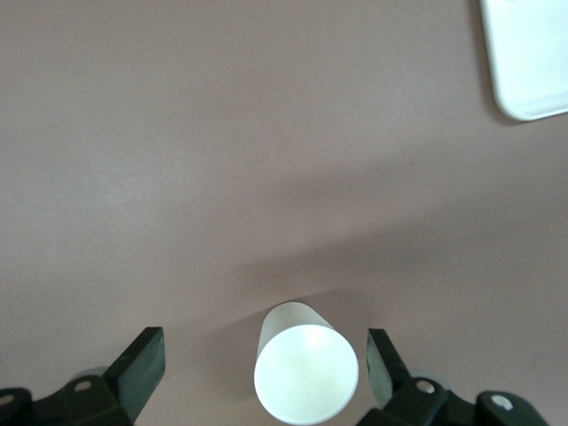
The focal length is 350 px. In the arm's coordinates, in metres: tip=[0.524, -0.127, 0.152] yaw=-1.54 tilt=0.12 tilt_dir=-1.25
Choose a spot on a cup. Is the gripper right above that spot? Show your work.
Cup: pixel (305, 374)
Where the gripper would land: (256, 274)
Offset right in the image ≈ 0.033 m
Offset up in the image ≈ -0.059 m
Image right, in the arm's axes = (cos(yaw), sin(yaw)) = (cos(-1.54), sin(-1.54)) = (0.031, -1.000)
Image up, in the arm's axes = (-sin(yaw), cos(yaw)) = (1.000, 0.031)
Move = offset right × image right + offset up × image up = 0.033 × (0.031, -1.000) + (-0.059) × (1.000, 0.031) = (-0.058, -0.035) m
New position = tip + move = (0.524, -0.127) + (-0.058, -0.035) = (0.466, -0.162) m
Length of the move = √((-0.058)² + (-0.035)²) = 0.068 m
Lined up (within 0.02 m)? 0.068 ≥ 0.02, so no
